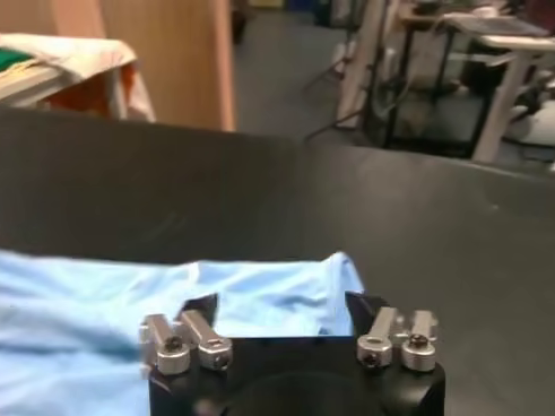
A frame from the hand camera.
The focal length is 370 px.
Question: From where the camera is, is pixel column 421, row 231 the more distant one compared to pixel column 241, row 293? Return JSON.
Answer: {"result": true}

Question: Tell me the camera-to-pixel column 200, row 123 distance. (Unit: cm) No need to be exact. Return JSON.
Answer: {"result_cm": 206}

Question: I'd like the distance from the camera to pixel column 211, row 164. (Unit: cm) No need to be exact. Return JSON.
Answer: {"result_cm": 51}

